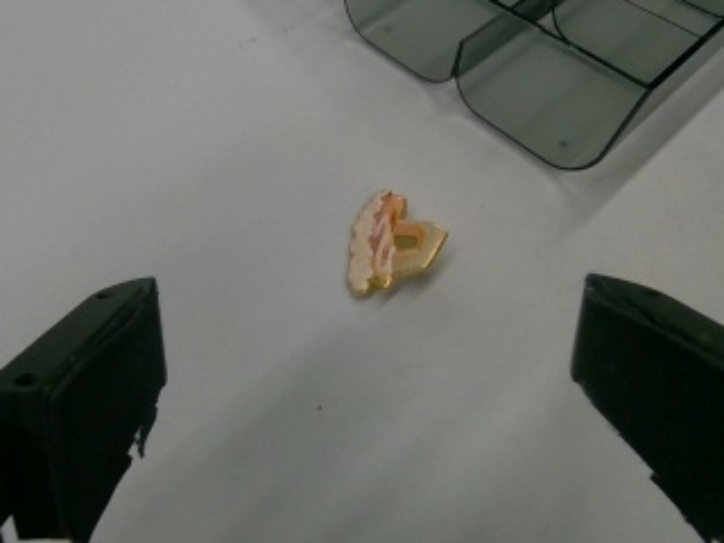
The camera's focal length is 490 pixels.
### At what distance from the camera does the surface at (238, 385) appear?
A. 246 millimeters B. 140 millimeters C. 80 millimeters
B

### At what distance from the camera does the surface at (639, 322) appear?
A. 81 millimeters B. 160 millimeters
A

### At what distance from the camera does the surface at (44, 111) appear?
A. 408 millimeters B. 186 millimeters
B

### At what distance from the camera does the surface at (12, 354) appear?
A. 351 millimeters B. 222 millimeters C. 140 millimeters
C

### At what distance from the camera does the surface at (722, 240) appear?
A. 99 millimeters B. 172 millimeters
B

### At what distance from the camera does the surface at (66, 302) appear?
A. 317 millimeters B. 149 millimeters
B

